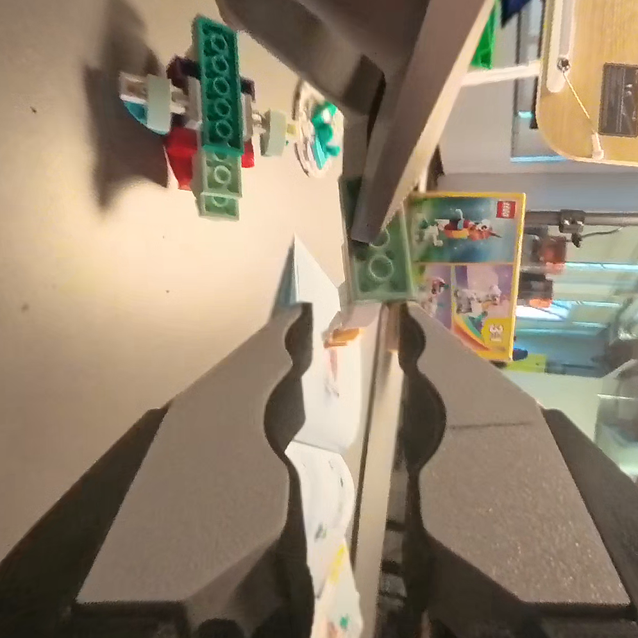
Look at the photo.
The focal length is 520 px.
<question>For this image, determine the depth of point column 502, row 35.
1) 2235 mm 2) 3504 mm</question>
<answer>2)</answer>
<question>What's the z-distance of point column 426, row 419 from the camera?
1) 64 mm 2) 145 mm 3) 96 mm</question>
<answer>3)</answer>
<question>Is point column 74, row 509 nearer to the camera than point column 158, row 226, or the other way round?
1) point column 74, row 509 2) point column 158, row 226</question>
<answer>1)</answer>
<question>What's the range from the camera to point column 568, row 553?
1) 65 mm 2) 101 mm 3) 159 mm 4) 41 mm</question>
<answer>1)</answer>
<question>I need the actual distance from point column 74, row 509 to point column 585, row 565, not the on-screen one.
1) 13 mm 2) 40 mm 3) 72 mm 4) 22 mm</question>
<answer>3)</answer>
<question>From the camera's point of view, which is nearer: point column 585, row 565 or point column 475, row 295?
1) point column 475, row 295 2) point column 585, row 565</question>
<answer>2)</answer>
